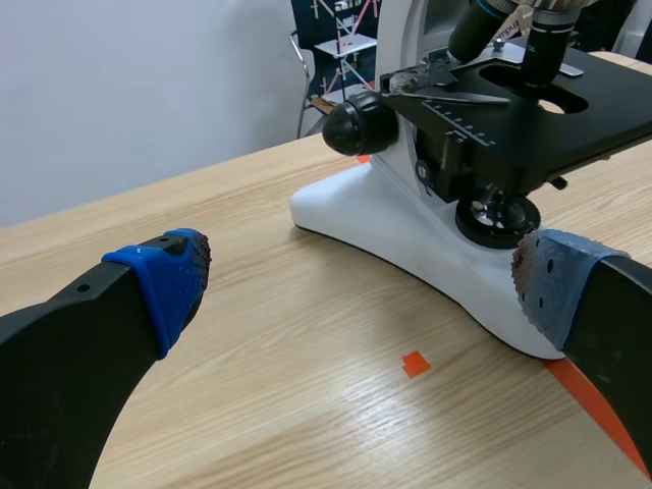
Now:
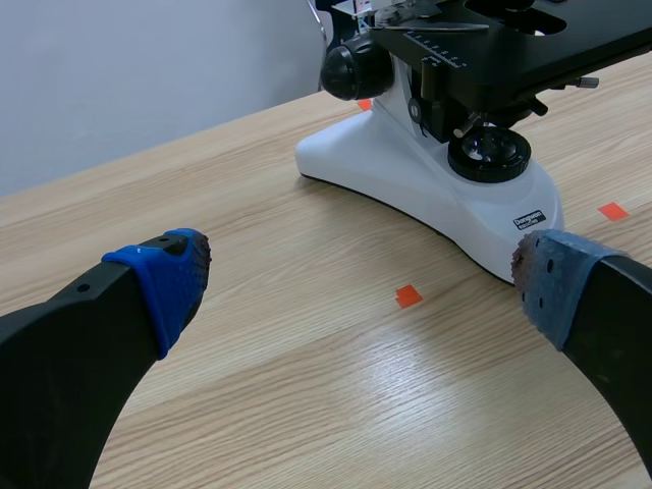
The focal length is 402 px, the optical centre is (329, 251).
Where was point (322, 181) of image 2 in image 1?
[318, 234]
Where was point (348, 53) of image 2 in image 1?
[353, 110]
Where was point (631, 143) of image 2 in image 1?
[622, 200]
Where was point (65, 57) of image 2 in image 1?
[39, 85]
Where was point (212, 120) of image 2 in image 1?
[191, 152]
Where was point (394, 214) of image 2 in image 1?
[395, 271]
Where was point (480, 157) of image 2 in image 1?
[490, 222]
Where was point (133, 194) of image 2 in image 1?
[114, 241]
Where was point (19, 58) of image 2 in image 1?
out of view
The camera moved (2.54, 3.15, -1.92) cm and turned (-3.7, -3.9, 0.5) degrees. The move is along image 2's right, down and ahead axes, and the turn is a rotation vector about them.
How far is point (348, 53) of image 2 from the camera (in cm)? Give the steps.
Match in image 1: (353, 110)
Lens distortion: small
Corrected for the turn = (353, 110) rotated by (3.7, 3.9, -0.5) degrees = (380, 79)
Disparity in x = 380 - 348 = 32 px
Pixels from centre = 380 - 329 = 51 px
Depth = (focal length * move right - pixels from centre * move ahead) / disparity = (402 * 2.54 - 51 * (-1.92)) / 32 = (1021.08 - (-97.92)) / 32 = 1119 / 32 = 35.0 cm
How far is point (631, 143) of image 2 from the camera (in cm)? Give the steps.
Match in image 1: (622, 200)
Lens distortion: small
Corrected for the turn = (622, 200) rotated by (3.7, 3.9, -0.5) degrees = (669, 167)
Disparity in x = 669 - 631 = 38 px
Pixels from centre = 669 - 329 = 340 px
Depth = (focal length * move right - pixels from centre * move ahead) / disparity = (402 * 2.54 - 340 * (-1.92)) / 38 = (1021.08 - (-652.8)) / 38 = 1673.88 / 38 = 44.0 cm
